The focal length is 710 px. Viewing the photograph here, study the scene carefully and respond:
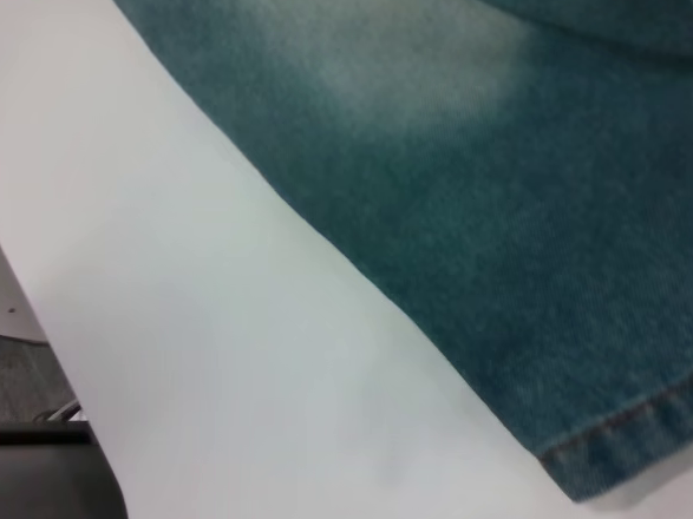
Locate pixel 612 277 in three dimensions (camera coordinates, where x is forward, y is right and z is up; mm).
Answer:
(217, 80, -6)

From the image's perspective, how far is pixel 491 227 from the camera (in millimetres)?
235

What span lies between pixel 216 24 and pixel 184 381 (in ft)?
0.480

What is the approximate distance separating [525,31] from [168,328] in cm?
17.3

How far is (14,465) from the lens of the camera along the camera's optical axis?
0.587 metres

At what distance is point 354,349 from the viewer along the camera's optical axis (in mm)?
250

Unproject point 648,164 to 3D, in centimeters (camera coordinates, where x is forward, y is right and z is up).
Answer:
(21.8, 9.2, 2.9)

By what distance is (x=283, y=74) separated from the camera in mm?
280

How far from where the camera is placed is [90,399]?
0.965 feet

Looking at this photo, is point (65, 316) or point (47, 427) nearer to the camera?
point (65, 316)

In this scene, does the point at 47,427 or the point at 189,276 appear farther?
the point at 47,427

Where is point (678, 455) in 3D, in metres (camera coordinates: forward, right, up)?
(0.203, 0.094, -0.055)

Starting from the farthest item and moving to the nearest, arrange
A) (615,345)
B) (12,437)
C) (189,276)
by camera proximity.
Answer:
(12,437) → (189,276) → (615,345)

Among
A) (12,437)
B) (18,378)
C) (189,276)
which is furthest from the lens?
(18,378)

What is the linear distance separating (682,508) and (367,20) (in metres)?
0.193

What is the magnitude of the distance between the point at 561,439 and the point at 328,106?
143 mm

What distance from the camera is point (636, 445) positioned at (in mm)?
203

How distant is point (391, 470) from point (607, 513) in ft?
0.220

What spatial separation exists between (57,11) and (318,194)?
18.3 centimetres

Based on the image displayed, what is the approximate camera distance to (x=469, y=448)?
227 mm

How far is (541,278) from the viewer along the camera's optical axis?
0.225 m

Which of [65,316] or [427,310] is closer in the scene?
[427,310]

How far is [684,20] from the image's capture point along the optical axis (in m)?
0.211
